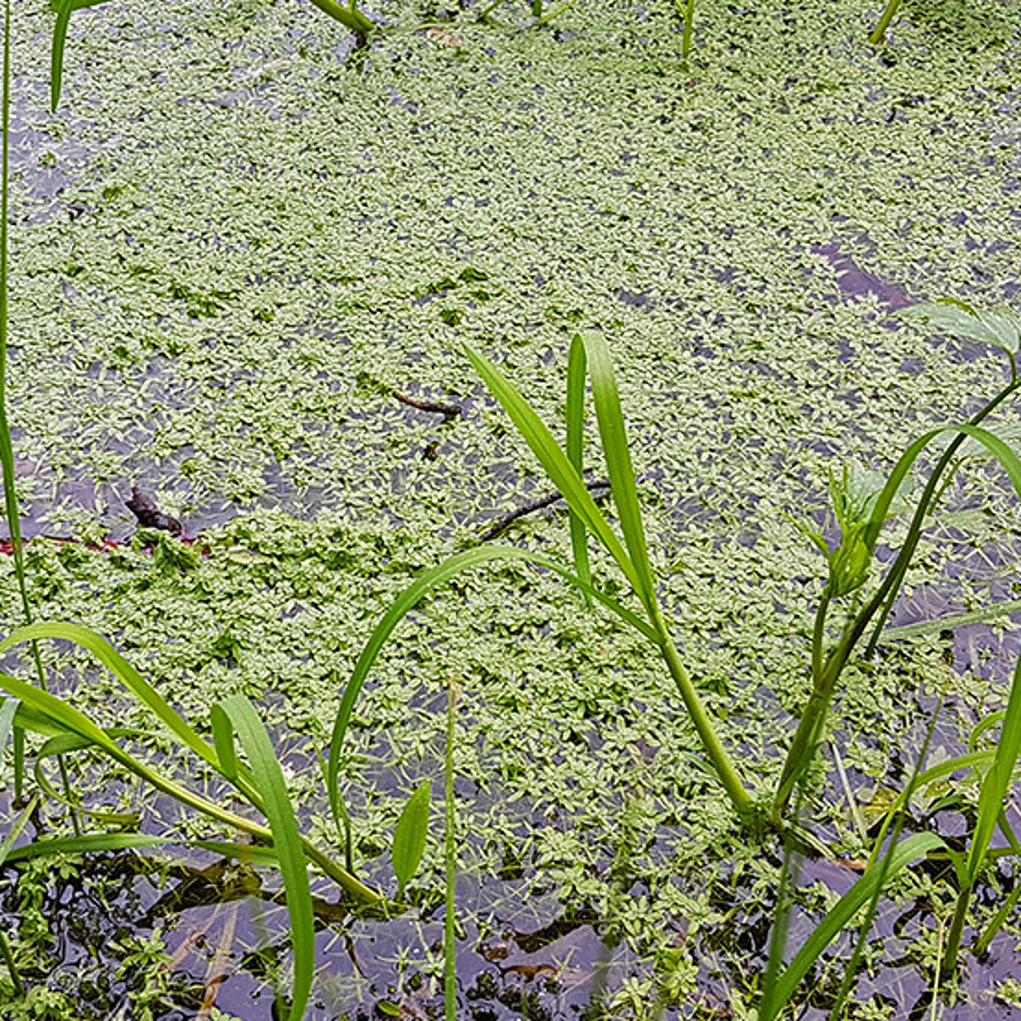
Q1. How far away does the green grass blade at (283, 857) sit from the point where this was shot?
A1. 415 millimetres

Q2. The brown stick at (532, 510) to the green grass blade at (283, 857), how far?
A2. 196 millimetres

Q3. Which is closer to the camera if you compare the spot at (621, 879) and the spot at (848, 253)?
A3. the spot at (621, 879)

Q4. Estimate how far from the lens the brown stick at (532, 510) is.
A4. 584 millimetres

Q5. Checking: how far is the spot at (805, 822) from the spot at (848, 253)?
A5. 261 millimetres

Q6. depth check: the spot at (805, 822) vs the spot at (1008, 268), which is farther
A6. the spot at (1008, 268)

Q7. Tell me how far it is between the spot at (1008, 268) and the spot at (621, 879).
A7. 309 millimetres

